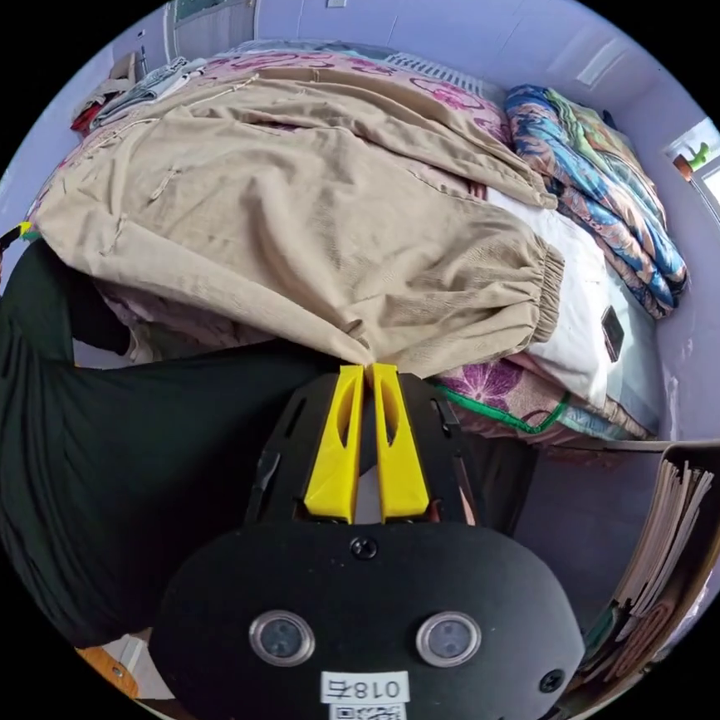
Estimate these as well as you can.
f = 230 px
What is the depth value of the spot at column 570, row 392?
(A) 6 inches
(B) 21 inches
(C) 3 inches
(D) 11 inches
D
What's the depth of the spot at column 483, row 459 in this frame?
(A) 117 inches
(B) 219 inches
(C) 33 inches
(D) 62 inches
C
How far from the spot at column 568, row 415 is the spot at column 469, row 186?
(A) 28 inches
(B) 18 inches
B
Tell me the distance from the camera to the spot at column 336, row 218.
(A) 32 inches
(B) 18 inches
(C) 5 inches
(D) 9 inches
D
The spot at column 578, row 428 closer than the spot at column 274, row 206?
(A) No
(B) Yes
A
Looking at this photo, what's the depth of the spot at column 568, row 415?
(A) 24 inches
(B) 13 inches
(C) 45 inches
B
